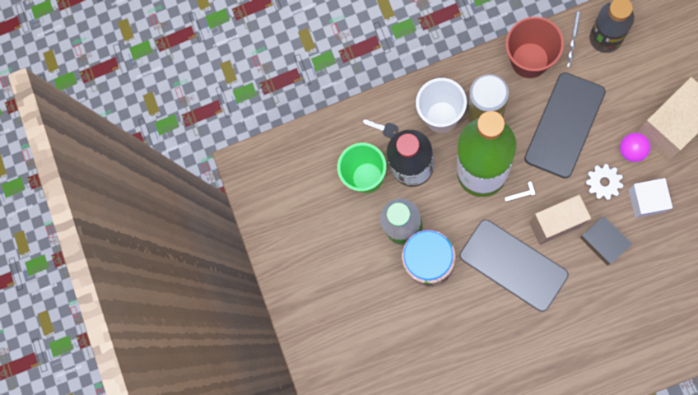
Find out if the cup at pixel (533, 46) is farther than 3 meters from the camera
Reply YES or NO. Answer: NO
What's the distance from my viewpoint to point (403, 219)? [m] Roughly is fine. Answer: approximately 1.1 meters
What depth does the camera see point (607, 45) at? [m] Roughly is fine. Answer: approximately 1.3 meters
